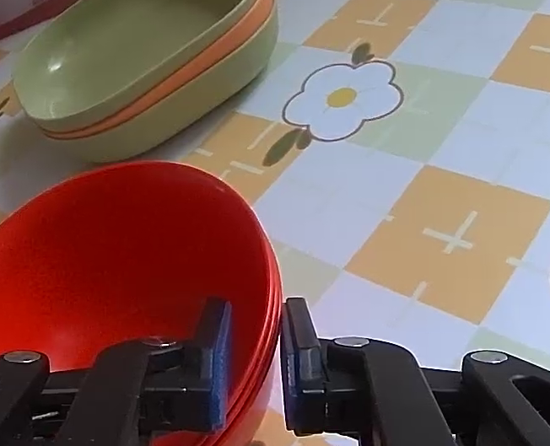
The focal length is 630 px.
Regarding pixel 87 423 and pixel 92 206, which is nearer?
pixel 87 423

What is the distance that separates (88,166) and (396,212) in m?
0.176

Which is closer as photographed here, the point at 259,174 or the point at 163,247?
the point at 163,247

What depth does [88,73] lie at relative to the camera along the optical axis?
374mm

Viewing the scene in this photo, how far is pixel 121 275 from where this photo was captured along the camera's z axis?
196 mm

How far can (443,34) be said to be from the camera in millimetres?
301

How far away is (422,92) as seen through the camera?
0.279 m

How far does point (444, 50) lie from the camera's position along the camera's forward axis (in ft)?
0.963

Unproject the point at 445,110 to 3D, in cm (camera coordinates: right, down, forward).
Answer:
(7.5, -4.9, 26.7)

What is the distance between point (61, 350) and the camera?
7.70 inches

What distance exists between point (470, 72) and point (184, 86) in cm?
13.5

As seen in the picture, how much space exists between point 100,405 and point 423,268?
0.160 metres

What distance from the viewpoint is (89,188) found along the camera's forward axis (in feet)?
0.627

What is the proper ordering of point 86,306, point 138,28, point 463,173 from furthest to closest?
point 138,28
point 463,173
point 86,306

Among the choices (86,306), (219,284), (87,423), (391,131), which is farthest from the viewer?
(391,131)

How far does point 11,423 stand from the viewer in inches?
2.94

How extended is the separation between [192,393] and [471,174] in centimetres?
17.5

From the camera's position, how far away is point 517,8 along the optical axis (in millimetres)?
295

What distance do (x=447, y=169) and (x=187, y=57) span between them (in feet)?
0.421

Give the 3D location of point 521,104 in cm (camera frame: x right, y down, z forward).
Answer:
(10.5, -4.9, 25.1)

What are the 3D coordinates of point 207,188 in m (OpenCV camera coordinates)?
(-0.019, -0.009, 0.173)

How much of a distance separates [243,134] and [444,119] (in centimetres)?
9.8
